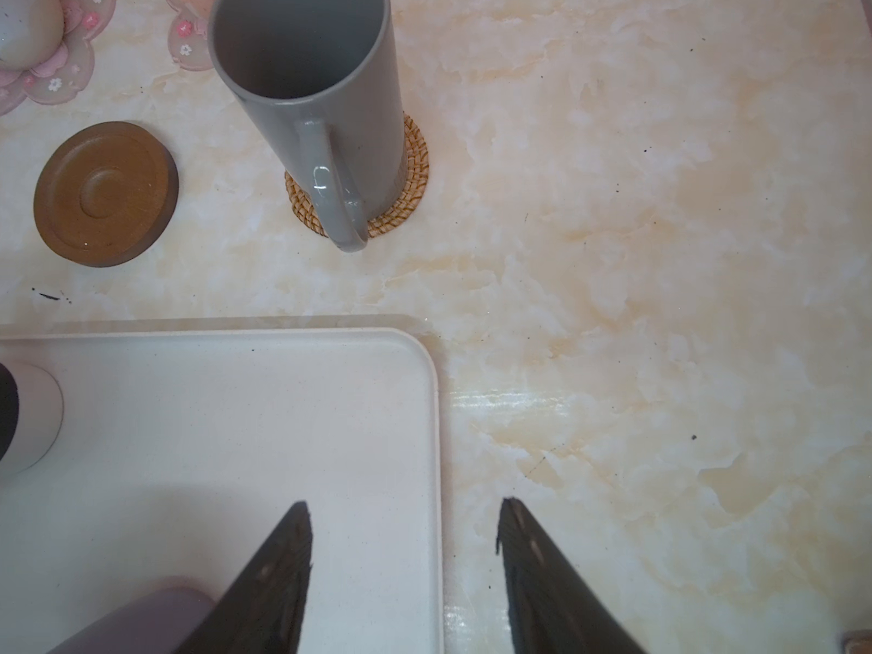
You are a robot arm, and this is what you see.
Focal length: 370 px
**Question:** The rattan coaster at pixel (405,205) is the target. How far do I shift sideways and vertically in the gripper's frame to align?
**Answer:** 0.4 centimetres to the right, 3.4 centimetres up

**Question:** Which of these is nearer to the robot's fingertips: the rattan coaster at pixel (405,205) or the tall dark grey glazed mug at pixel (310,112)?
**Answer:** the tall dark grey glazed mug

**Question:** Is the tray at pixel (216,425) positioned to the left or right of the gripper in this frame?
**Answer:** left

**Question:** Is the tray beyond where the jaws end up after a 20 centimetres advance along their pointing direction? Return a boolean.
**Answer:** false

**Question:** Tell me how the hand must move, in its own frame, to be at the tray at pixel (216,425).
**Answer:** 12.3 centimetres to the left, 8.6 centimetres down, 12.6 centimetres forward

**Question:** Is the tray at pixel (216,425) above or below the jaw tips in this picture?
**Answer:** above

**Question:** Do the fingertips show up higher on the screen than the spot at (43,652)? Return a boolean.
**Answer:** true

